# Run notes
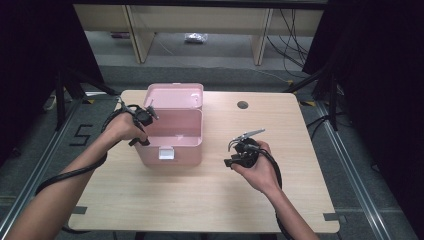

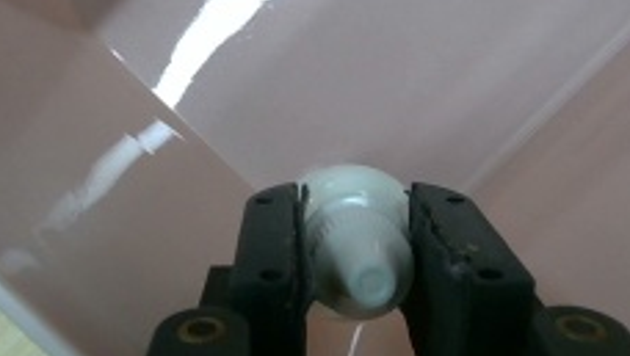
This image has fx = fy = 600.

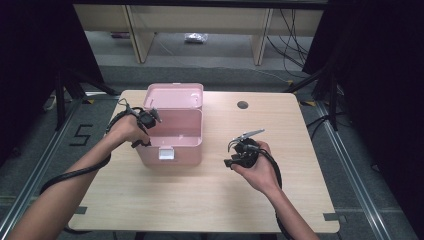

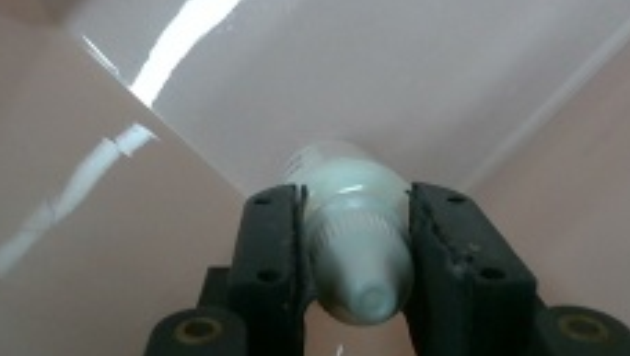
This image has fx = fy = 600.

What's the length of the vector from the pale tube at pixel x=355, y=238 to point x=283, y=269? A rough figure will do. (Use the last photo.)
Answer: 0.02 m
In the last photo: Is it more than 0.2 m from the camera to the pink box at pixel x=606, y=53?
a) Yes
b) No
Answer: b
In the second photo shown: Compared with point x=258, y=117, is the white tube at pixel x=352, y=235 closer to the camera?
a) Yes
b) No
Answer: a
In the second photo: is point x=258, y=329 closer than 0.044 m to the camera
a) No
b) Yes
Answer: a
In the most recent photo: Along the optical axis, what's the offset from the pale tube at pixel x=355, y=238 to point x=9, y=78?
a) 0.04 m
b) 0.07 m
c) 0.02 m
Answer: a
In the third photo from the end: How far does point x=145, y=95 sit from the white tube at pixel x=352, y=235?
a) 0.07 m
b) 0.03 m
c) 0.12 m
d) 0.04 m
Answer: c
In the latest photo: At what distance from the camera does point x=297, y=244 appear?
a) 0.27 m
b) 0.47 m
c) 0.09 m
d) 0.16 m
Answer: c
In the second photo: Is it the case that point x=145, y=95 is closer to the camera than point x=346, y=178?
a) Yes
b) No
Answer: b
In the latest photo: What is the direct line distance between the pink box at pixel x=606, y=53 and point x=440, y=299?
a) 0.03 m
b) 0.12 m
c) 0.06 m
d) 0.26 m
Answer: b
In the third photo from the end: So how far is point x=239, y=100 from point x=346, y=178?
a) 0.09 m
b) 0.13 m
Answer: a
